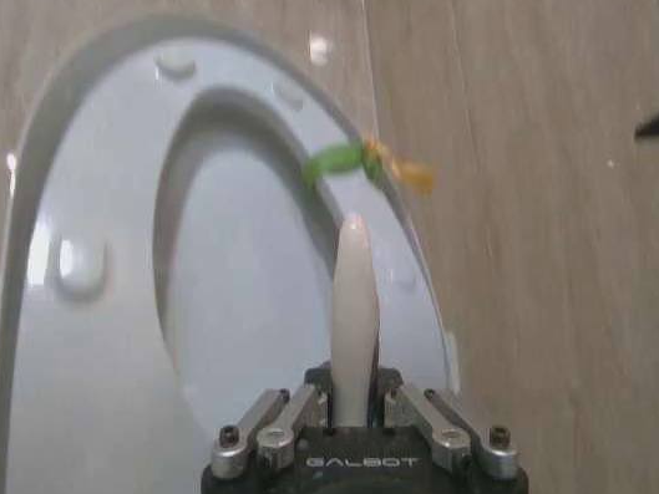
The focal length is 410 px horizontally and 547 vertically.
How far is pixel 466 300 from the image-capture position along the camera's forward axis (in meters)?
0.77

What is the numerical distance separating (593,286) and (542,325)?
91mm

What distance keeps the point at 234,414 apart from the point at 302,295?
12.0cm

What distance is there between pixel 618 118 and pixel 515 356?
12.43 inches

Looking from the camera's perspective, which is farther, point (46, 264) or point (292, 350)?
point (292, 350)

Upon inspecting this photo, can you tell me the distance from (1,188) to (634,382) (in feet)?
2.93

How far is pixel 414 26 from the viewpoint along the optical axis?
0.93 meters

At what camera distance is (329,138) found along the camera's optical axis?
496 millimetres

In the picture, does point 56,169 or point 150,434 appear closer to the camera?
point 150,434

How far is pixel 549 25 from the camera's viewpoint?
0.66 metres

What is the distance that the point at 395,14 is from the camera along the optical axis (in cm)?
98.6

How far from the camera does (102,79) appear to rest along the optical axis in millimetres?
394

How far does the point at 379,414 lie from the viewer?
172 mm

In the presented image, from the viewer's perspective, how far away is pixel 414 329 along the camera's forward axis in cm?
41.5

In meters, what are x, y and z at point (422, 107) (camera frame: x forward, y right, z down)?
(0.894, 0.204, -0.230)

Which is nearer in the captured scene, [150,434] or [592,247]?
[150,434]

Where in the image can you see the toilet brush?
(354, 325)

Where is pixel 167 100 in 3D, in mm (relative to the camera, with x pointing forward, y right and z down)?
(418, -166, -112)
